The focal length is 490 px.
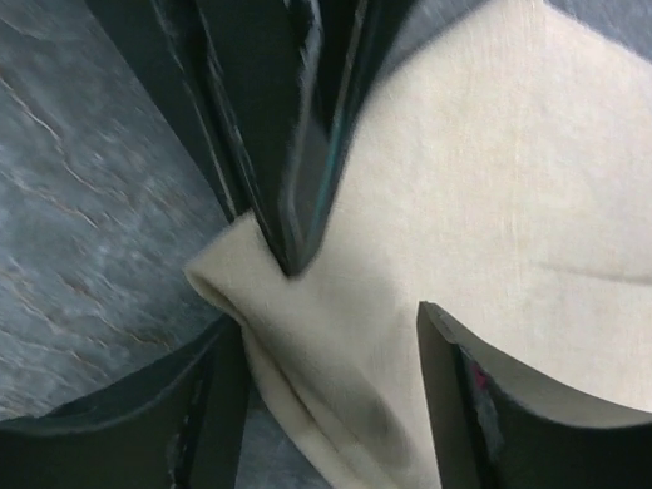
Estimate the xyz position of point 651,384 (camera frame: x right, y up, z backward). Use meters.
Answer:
(0.178, -0.076, -0.259)

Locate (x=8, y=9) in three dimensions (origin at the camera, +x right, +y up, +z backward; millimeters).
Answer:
(-85, 63, -133)

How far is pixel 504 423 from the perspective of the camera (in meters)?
0.073

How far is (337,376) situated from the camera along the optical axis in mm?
162

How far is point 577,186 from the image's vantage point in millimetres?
246

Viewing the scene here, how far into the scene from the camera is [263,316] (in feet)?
0.474

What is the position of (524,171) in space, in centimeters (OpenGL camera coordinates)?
(9.3, 3.4, -22.7)

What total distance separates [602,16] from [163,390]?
322mm

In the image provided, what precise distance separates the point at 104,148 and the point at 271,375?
83mm

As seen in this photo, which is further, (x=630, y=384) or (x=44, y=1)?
(x=630, y=384)

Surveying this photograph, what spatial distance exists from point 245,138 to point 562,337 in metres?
0.191

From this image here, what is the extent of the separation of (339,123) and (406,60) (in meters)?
0.099

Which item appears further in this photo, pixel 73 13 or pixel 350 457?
pixel 350 457

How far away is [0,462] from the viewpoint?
45mm

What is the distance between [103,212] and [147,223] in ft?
0.039

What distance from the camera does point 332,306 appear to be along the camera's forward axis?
166mm

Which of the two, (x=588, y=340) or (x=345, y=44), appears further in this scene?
(x=588, y=340)

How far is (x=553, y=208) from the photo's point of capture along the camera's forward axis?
0.234 m

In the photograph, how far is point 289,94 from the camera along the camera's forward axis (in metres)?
0.083

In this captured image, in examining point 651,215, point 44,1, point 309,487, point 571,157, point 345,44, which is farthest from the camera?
point 651,215

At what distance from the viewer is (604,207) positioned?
256 mm

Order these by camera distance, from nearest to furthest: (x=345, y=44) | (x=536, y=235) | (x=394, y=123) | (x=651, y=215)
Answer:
(x=345, y=44) < (x=394, y=123) < (x=536, y=235) < (x=651, y=215)

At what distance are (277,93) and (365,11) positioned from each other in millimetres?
42
